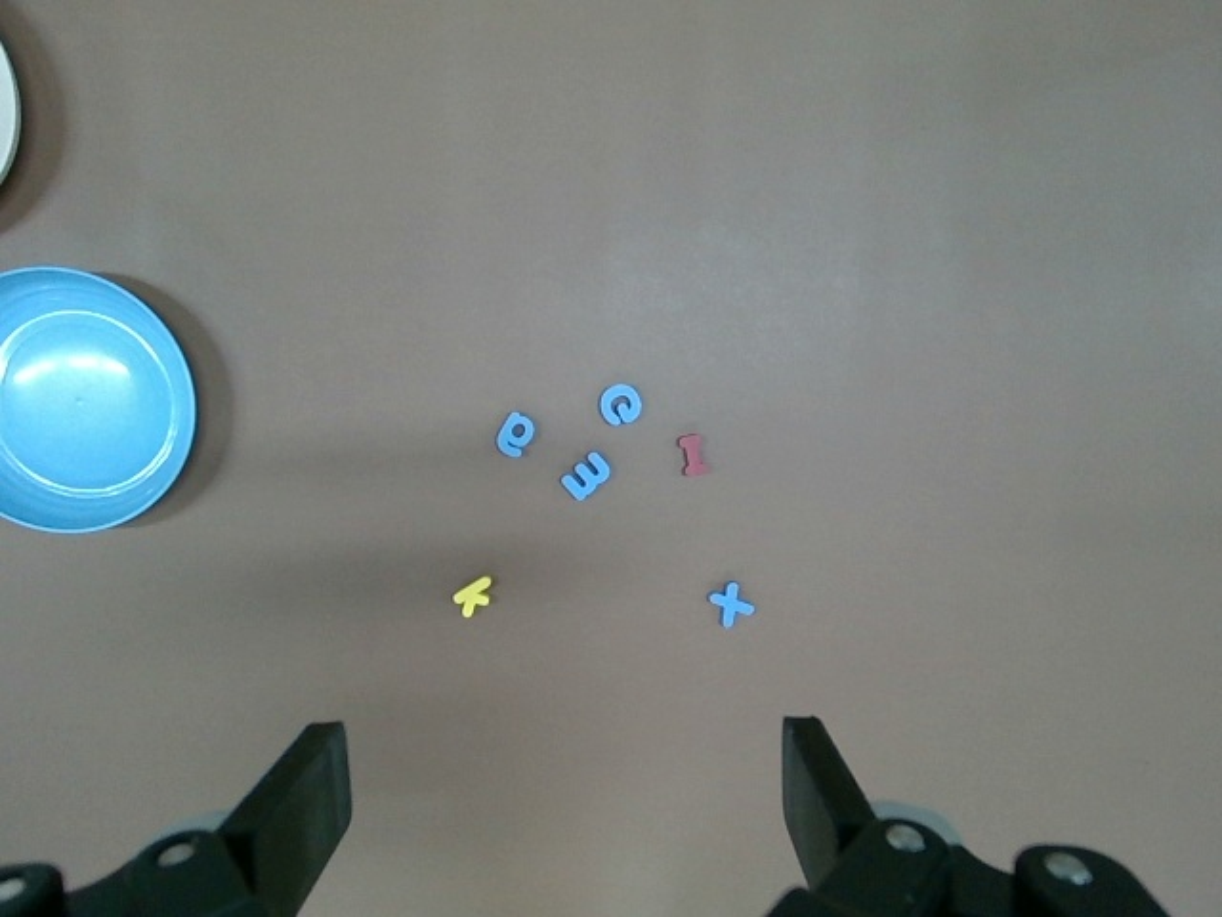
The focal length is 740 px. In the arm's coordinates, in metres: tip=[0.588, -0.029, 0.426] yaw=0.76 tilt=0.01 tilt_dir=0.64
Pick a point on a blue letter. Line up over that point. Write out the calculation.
Blue letter: at (583, 482)
Spot straight below the gripper: (590, 474)
Gap right in the image ≈ -0.006 m
Gap up in the image ≈ -0.006 m
Image right, in the arm's axes = (cos(yaw), sin(yaw)) = (cos(0.76), sin(0.76)) = (0.725, 0.689)
Image up, in the arm's axes = (-sin(yaw), cos(yaw)) = (-0.689, 0.725)
Move = gap right · image right + gap up · image up = -0.006 · (0.725, 0.689) + (-0.006) · (-0.689, 0.725) = (0.000, -0.008) m
Target = tip + move = (0.588, -0.029) + (0.000, -0.008) = (0.588, -0.037) m
Length of the move = √(0.000² + (-0.008)²) = 0.008 m
Already lined up (within 0.02 m)? 0.008 < 0.02, so yes
